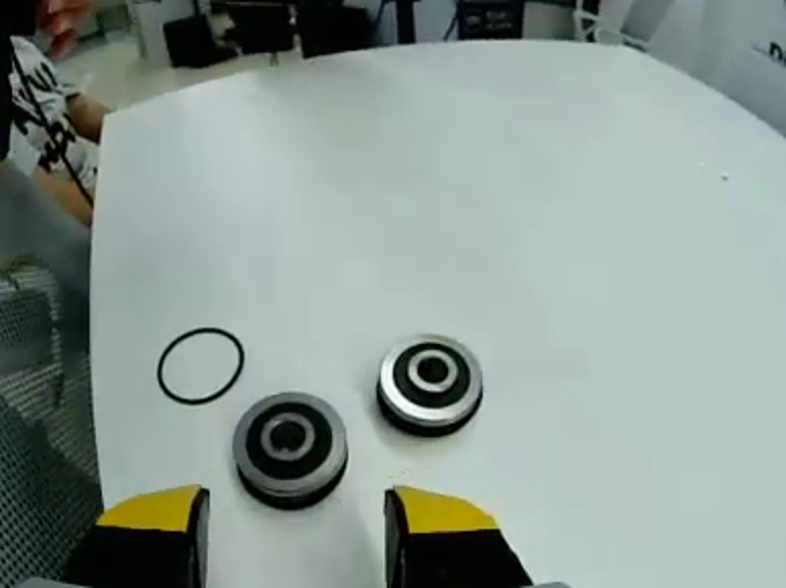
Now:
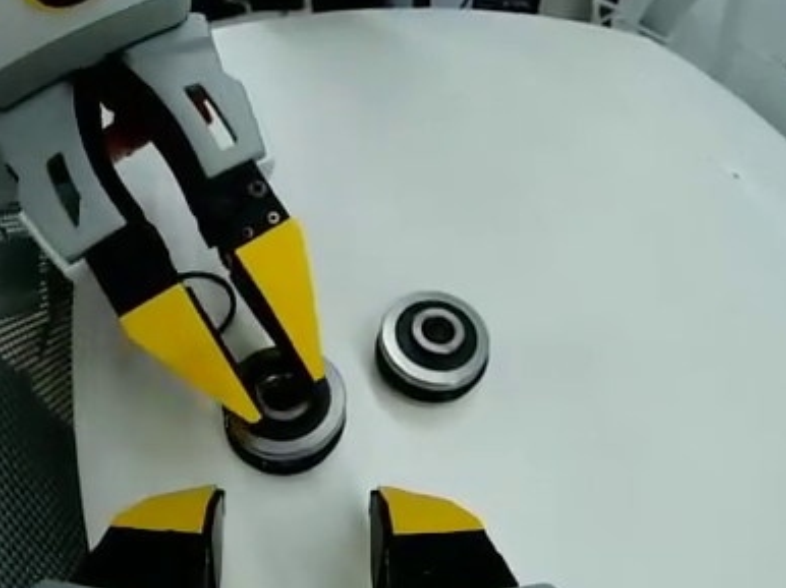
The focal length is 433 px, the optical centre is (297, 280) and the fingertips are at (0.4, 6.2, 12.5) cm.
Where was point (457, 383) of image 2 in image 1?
[453, 418]
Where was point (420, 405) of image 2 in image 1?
[419, 440]
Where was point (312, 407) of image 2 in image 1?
[316, 447]
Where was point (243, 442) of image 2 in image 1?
[253, 481]
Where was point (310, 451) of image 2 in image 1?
[316, 487]
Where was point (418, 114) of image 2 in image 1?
[406, 156]
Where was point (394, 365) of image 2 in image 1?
[392, 405]
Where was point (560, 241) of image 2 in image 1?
[550, 269]
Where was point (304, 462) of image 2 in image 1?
[310, 498]
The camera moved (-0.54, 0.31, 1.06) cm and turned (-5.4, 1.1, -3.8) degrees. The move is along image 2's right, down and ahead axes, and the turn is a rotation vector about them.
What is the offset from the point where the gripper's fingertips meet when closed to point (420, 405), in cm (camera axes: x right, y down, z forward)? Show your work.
In image 1: (419, 440)
Lens distortion: large, but it has little effect on this depth
Corrected for the turn = (419, 440) rotated by (5.4, -1.1, 3.8) degrees = (397, 402)
Disparity in x = 397 − 420 = -23 px
Pixels from centre = 397 − 297 = 100 px
Depth = (focal length × move right − pixels from centre × move ahead) / disparity = (433 × (-0.54) − 100 × 1.06) / (-23) = (-233.82 − 106) / (-23) = -339.82 / (-23) = 14.8 cm
Right of the camera ≈ 4.5 cm
Down from the camera ≈ 4.6 cm
From the fingertips = (right, down, depth) − fingertips = (4.5, 4.6, 14.8) − (0.4, 6.2, 12.5) = (4.1, -1.6, 2.3) cm
Between the fingers? no
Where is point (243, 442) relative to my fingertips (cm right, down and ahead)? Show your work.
In image 1: (253, 481)
Lens distortion: too large to triangulate
Depth by eye ≈ 13.3 cm
Right of the camera ≈ -1.8 cm
Down from the camera ≈ 5.3 cm
From the fingertips = (right, down, depth) − fingertips = (-1.8, 5.3, 13.3) − (0.4, 6.2, 12.5) = (-2.2, -0.9, 0.8) cm
Between the fingers? maybe
